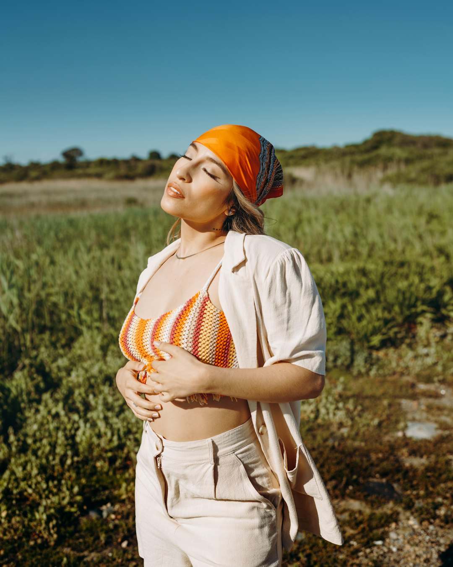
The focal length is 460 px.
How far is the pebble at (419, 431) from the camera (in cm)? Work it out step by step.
Opposite edges: (405, 431), (437, 432)
Physical span ~ 26.0 cm
Apparent span = sqrt((437 - 405)**2 + (432 - 431)**2) = 32 px
Distance from the camera = focal length * physical span / apparent span = 460 * 26.0 / 32 = 373.8 cm
